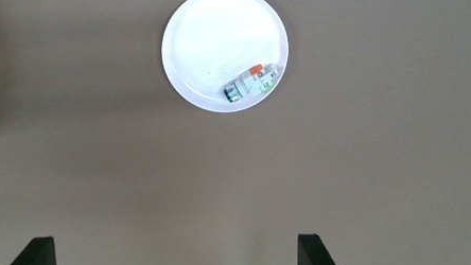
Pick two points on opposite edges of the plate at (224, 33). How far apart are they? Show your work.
Physical size ≈ 18.5 cm
Opposite edges: (161, 49), (288, 49)
Size in pixels = 288 - 161 = 127 px
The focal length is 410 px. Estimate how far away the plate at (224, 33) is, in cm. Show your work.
Depth = focal length × physical size / size in pixels = 410 × 18.5 / 127 = 59.7 cm
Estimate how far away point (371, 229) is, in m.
0.702
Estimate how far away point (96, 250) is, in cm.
72.4
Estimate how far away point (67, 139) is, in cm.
66.1
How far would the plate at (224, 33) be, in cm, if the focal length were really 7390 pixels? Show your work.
Depth = focal length × physical size / size in pixels = 7390 × 18.5 / 127 = 1076.5 cm
